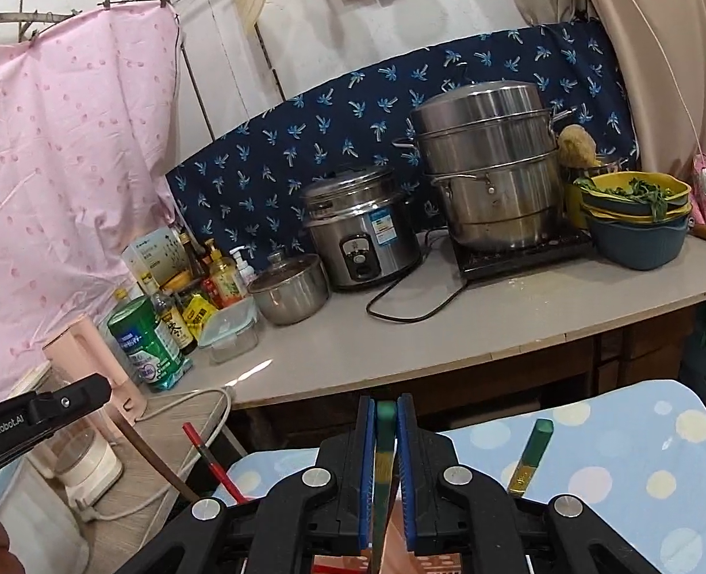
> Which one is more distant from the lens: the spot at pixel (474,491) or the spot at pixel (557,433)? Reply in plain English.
Of the spot at pixel (474,491) and the spot at pixel (557,433), the one sitting further away is the spot at pixel (557,433).
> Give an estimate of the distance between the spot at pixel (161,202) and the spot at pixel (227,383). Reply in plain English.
The Euclidean distance from the spot at pixel (161,202) to the spot at pixel (227,383) measures 74.3 cm.
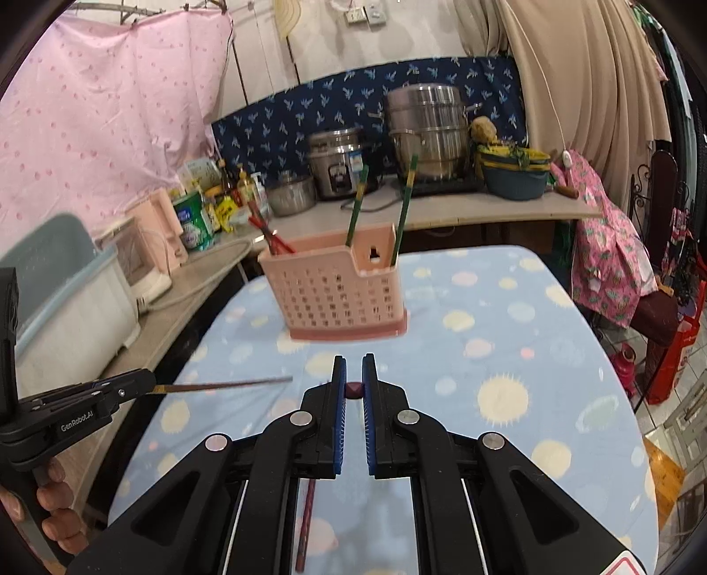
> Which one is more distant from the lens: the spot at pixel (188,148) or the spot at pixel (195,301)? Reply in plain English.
Of the spot at pixel (188,148) and the spot at pixel (195,301), the one sitting further away is the spot at pixel (188,148).
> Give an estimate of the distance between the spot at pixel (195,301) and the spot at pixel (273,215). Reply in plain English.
The Euclidean distance from the spot at pixel (195,301) to the spot at pixel (273,215) measures 58.4 cm.
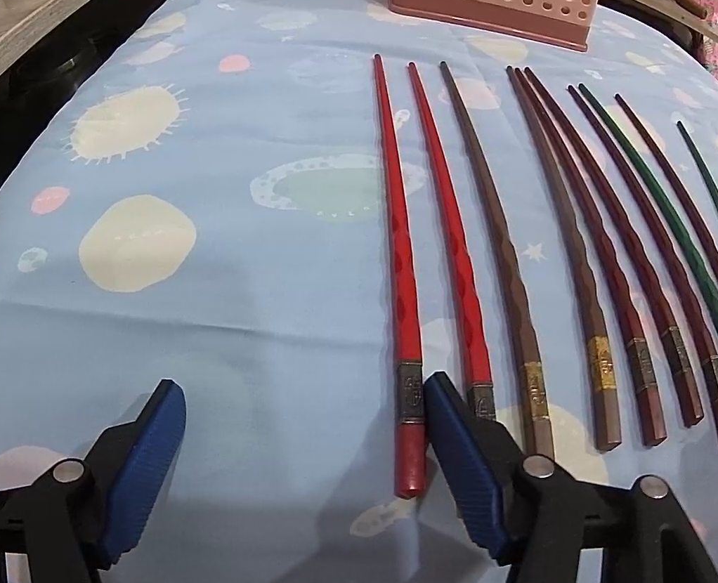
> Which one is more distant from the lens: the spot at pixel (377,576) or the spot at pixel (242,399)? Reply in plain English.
Of the spot at pixel (377,576) and the spot at pixel (242,399), the one sitting further away is the spot at pixel (242,399).
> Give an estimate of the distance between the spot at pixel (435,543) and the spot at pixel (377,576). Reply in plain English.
The Euclidean distance from the spot at pixel (435,543) to the spot at pixel (377,576) measures 1.8 cm.
